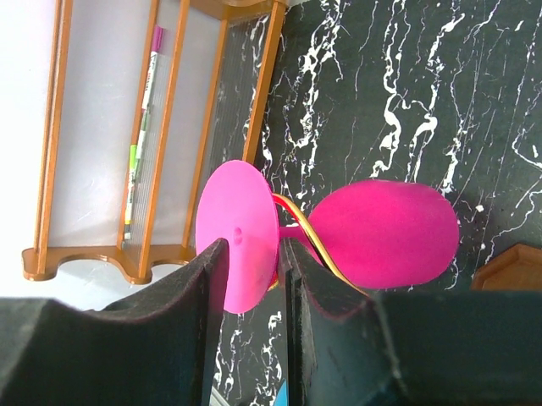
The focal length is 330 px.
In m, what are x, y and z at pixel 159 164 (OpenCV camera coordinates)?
(-0.172, -0.064, 0.510)

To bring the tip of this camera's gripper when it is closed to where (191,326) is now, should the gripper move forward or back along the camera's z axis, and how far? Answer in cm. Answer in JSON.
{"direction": "back", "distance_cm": 6.5}

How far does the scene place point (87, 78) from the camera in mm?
544

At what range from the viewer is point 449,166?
33.8cm

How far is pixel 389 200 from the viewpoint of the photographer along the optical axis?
212mm

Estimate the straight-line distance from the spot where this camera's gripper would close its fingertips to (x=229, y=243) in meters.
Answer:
0.021

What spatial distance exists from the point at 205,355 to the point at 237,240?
0.216ft

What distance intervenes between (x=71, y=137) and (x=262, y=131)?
0.319 meters

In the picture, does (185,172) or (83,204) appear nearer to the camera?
(83,204)

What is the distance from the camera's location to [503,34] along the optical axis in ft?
0.998

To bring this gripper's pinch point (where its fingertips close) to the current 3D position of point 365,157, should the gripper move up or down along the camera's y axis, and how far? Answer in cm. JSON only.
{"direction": "up", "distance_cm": 7.7}

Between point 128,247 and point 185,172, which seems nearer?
point 128,247

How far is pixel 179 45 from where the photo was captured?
0.480 meters

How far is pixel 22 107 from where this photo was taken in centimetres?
50.3

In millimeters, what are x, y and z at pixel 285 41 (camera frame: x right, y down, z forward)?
(22, -262, 525)

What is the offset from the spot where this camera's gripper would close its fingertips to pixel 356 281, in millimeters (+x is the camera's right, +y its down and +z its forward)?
(60, 30, 56)

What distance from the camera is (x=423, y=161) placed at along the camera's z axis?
1.175 ft

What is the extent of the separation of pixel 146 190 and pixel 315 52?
342 millimetres

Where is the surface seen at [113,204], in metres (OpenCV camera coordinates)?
(-0.298, -0.003, 0.622)

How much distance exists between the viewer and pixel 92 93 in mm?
555

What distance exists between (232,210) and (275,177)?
376 millimetres

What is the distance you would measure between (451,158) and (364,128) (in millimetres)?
114

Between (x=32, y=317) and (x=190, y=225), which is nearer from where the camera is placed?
(x=32, y=317)

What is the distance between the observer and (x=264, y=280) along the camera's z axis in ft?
0.470

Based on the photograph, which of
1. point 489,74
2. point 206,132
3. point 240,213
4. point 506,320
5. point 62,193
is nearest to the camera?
point 506,320

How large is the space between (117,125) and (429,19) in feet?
1.671

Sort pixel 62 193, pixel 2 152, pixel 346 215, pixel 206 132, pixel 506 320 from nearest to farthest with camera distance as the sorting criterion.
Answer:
pixel 506 320 → pixel 346 215 → pixel 2 152 → pixel 62 193 → pixel 206 132
